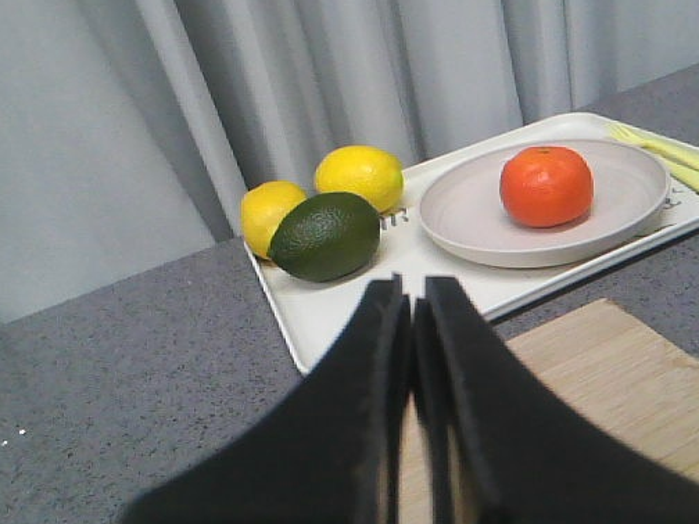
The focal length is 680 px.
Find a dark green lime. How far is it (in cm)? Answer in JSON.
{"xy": [325, 239], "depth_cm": 49.5}
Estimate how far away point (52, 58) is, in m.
0.547
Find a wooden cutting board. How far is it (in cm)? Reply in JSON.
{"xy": [599, 359], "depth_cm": 36.5}
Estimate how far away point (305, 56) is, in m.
0.685
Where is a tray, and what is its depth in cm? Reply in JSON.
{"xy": [314, 312], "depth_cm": 49.2}
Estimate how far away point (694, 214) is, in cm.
50.6
